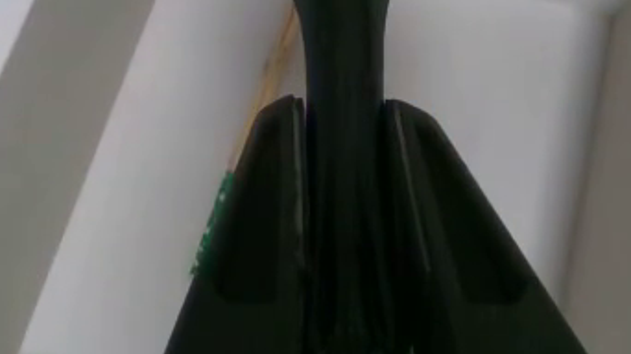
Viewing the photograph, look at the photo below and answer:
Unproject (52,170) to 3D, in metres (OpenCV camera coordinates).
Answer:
(-0.166, -0.004, 0.375)

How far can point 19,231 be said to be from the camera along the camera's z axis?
1.197 ft

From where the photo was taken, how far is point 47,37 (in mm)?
322

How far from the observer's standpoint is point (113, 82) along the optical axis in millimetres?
409

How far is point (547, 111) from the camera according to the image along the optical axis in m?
0.37

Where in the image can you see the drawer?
(8, 174)

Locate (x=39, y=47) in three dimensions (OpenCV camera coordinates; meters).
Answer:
(-0.150, -0.071, 0.318)

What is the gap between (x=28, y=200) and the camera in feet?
1.19

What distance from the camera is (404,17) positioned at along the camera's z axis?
0.41m

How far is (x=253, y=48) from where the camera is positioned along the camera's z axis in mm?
417

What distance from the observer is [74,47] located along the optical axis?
0.35 m
